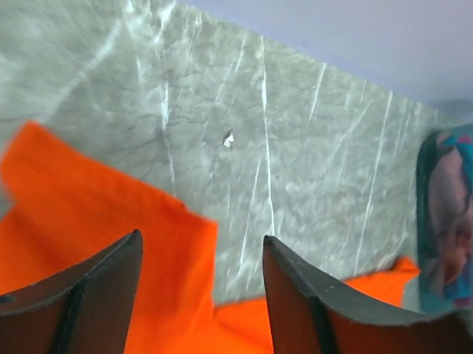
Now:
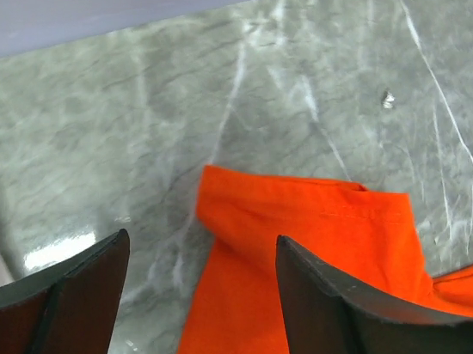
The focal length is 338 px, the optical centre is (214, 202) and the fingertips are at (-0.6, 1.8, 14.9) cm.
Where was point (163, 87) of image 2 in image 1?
[9, 12]
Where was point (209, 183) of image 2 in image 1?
[26, 143]
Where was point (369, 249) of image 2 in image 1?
[171, 265]
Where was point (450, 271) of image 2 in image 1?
[230, 301]
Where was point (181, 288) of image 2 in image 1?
out of view
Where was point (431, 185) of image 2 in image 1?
[238, 224]
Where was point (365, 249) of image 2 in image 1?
[168, 264]
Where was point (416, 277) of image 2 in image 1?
[201, 301]
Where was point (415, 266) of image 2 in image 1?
[204, 291]
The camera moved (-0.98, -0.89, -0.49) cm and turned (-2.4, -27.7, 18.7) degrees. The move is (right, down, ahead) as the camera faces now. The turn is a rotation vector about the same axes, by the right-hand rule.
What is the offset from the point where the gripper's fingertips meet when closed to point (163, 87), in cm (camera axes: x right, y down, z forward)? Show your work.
Same point in image 1: (9, 12)
Lens distortion: small
Corrected for the turn = (9, 12) rotated by (2.4, 27.7, -18.7) degrees = (147, 69)
Parallax in y = 69 − 87 = -18 px
Pixels from centre = 69 − 202 = -133 px
Depth = (focal length × move down − pixels from centre × move ahead) / parallax = (338 × (-0.89) − (-133) × (-0.49)) / (-18) = (-300.82 − 65.17) / (-18) = -365.99 / (-18) = 20.3 cm
Right of the camera = (x − centre x) × depth / focal length = (163 − 214) × 20.3 / 338 = -3.1 cm
Down from the camera = (y − centre y) × depth / focal length = (87 − 202) × 20.3 / 338 = -6.9 cm
Offset = (right, down, depth) − fingertips = (-3.1, -6.9, 20.3) − (-0.6, 1.8, 14.9) = (-2.5, -8.7, 5.4) cm
If I closed now, would that point be between the fingertips? no
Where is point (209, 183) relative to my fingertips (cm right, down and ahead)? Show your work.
Same point in image 1: (26, 143)
Lens distortion: small, but the parallax is too slight for a reliable depth
Estimated depth ≈ 20.8 cm
Right of the camera = (x − centre x) × depth / focal length = (209 − 214) × 20.8 / 338 = -0.3 cm
Down from the camera = (y − centre y) × depth / focal length = (183 − 202) × 20.8 / 338 = -1.2 cm
Offset = (right, down, depth) − fingertips = (-0.3, -1.2, 20.8) − (-0.6, 1.8, 14.9) = (0.3, -3.0, 5.9) cm
If I closed now, would that point be between the fingertips? no
